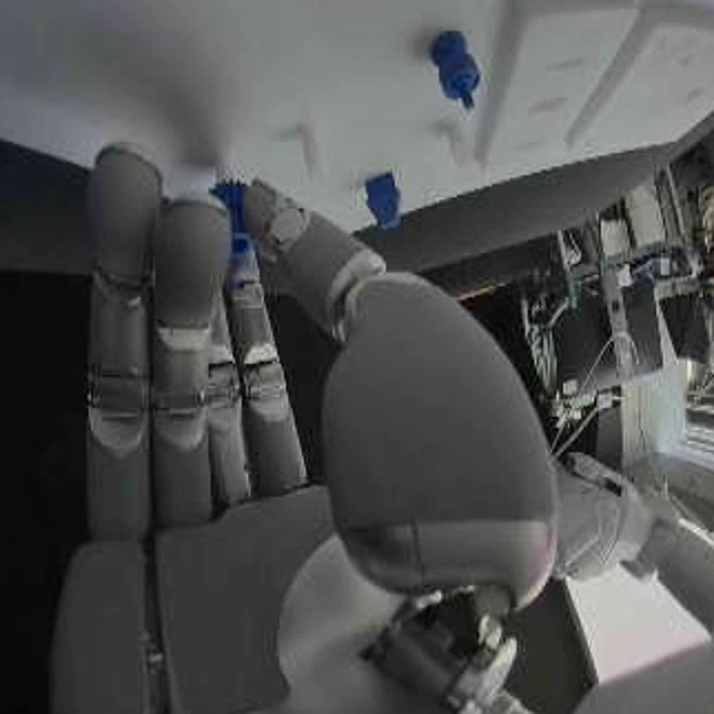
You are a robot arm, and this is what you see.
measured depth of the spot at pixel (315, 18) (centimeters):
6.1
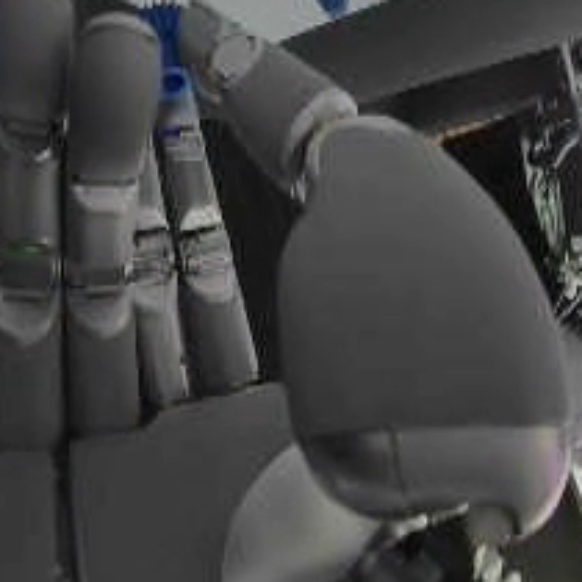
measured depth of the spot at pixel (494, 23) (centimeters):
32.2
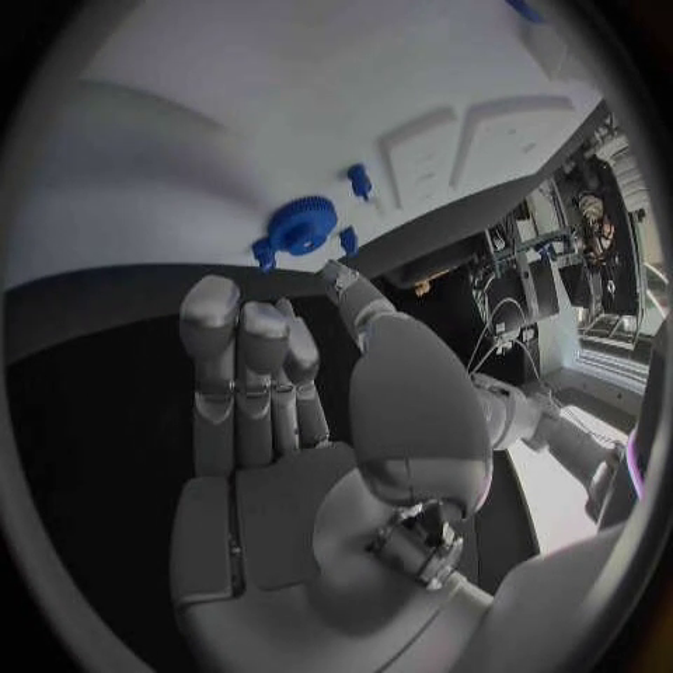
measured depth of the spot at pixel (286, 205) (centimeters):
12.4
